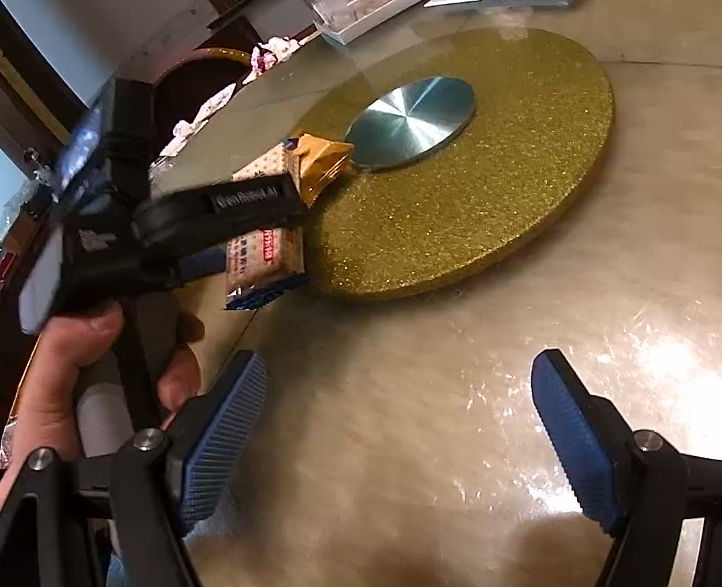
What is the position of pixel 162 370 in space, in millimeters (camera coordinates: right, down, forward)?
(-90, 37, 172)

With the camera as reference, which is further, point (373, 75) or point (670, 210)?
point (373, 75)

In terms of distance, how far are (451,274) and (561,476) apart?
0.12 metres

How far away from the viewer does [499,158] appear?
0.24m

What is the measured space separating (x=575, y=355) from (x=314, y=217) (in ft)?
0.69

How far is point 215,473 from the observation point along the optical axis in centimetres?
8.8

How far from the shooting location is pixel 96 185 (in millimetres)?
149

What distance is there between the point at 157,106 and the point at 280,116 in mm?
1400

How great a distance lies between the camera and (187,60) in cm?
138.7

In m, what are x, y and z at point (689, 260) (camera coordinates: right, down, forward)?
(0.166, -0.012, 0.161)

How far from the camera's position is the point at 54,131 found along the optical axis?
1.21 m

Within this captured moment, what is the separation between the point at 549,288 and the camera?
202 mm

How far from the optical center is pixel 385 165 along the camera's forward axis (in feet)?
0.96

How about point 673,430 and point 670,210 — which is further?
point 670,210

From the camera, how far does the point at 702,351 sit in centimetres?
13.9

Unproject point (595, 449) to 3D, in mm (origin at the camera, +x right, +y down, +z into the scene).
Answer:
(50, 35, 75)

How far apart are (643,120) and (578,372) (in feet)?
0.60

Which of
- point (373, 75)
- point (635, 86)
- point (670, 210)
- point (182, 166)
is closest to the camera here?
point (670, 210)

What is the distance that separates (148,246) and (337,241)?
0.493 ft

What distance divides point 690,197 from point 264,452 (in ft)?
0.97

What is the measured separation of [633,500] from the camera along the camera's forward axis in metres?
0.06

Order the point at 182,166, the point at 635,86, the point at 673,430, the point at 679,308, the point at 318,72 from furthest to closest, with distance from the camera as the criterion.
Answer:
the point at 182,166 > the point at 318,72 > the point at 635,86 > the point at 679,308 > the point at 673,430
